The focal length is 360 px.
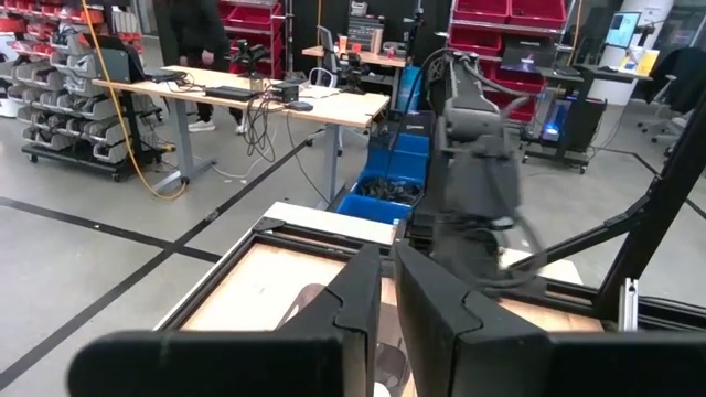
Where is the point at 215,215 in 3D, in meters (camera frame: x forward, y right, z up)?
(2.456, -0.966, -0.096)

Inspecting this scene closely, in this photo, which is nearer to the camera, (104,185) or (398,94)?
(104,185)

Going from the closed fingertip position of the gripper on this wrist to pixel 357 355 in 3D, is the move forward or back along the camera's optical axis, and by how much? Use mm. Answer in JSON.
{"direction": "back", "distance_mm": 57}

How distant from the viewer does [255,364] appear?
1.39 inches

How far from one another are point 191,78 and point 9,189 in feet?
4.975

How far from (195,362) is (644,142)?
5519mm

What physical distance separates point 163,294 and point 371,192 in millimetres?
1377

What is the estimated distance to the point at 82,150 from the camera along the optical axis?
9.052 ft

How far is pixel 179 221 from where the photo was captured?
2.359 m

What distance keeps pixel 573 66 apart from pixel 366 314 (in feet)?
14.259

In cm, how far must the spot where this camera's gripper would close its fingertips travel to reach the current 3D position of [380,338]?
52.6

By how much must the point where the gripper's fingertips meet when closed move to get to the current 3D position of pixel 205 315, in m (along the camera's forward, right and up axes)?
(0.502, -0.269, -0.178)

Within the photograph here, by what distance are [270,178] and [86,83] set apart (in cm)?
139.1

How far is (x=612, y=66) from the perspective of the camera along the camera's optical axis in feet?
10.951

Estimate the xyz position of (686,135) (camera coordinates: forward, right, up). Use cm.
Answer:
(51.1, 47.8, 9.6)

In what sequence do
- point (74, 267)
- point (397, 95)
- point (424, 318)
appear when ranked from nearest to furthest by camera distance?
point (424, 318)
point (74, 267)
point (397, 95)

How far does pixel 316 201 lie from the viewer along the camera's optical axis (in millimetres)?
2720

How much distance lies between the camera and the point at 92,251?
2017mm

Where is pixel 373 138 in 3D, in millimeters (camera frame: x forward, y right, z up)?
(2294, 112, 406)

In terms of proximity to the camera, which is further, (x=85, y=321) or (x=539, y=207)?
(x=539, y=207)

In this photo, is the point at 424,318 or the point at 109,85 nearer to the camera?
the point at 424,318

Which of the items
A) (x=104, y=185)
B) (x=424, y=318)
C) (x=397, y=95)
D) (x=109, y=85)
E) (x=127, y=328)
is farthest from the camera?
(x=397, y=95)

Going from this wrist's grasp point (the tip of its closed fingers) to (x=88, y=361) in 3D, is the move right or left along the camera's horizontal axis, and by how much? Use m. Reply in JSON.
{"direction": "left", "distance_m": 0.037}

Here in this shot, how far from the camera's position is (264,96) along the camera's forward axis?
216.7 cm

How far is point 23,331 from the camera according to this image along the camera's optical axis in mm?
1529

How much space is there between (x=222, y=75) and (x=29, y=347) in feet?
6.333

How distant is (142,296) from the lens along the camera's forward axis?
1.759m
